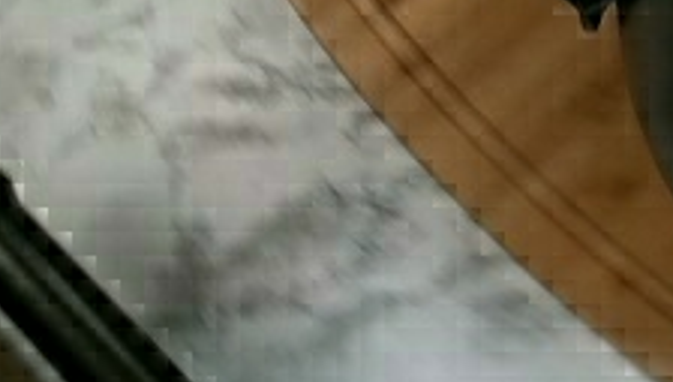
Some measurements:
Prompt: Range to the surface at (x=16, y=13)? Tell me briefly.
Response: The surface at (x=16, y=13) is at a depth of 0.355 metres.

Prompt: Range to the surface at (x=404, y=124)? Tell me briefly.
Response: The surface at (x=404, y=124) is at a depth of 0.306 metres.

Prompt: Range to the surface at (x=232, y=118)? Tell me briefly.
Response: The surface at (x=232, y=118) is at a depth of 0.334 metres.

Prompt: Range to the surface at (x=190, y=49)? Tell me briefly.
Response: The surface at (x=190, y=49) is at a depth of 0.341 metres.

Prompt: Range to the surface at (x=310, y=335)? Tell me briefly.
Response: The surface at (x=310, y=335) is at a depth of 0.318 metres.

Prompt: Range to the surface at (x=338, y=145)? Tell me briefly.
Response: The surface at (x=338, y=145) is at a depth of 0.327 metres.

